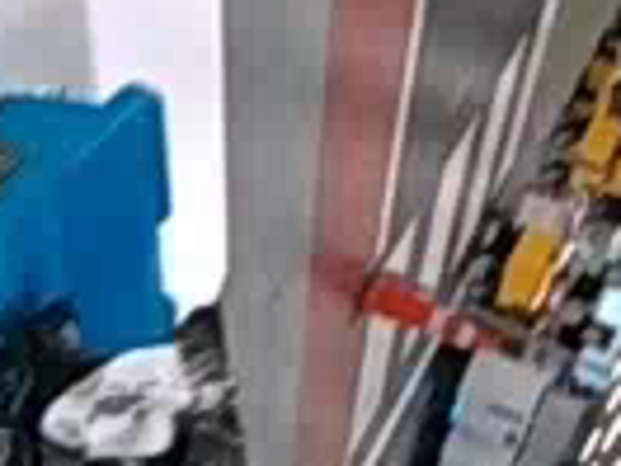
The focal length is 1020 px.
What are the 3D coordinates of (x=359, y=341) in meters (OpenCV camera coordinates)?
(0.286, 0.588, 5.713)

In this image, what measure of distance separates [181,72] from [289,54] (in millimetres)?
2416

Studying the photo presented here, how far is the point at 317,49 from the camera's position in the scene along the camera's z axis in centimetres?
330.2

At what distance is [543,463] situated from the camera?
8.652m

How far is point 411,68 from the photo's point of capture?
4440 millimetres

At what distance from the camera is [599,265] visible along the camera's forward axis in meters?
9.615

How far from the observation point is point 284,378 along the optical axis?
15.364 ft

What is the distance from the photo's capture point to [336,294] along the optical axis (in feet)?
16.205

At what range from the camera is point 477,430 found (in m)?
8.325

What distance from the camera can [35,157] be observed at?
1.600 ft

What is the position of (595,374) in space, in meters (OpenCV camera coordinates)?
(2.495, 1.222, 8.869)

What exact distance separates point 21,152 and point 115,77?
0.153 metres

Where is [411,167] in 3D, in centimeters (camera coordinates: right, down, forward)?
(53.2, -34.7, 524.3)

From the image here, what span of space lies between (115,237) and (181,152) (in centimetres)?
16.2

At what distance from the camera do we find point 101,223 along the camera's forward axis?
613mm
